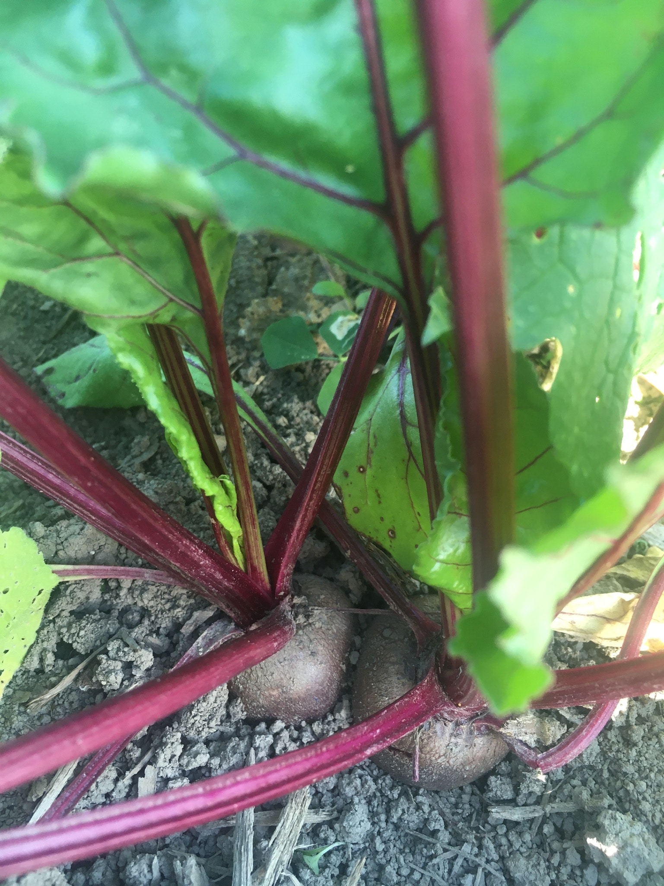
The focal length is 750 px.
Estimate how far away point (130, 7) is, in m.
0.167
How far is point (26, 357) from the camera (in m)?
0.408
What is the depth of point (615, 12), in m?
0.150
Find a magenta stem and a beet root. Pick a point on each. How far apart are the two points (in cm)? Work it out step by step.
Magenta stem: pixel (227, 406), depth ≈ 24.5 cm
Beet root: pixel (437, 734), depth ≈ 27.6 cm
Difference across the image ≈ 14.0 cm
Depth difference = 27.6 - 24.5 = 3.1 cm
Straight-line distance = √(difference across the image² + depth difference²) = √(14.0² + 3.1²) = 14.3 cm
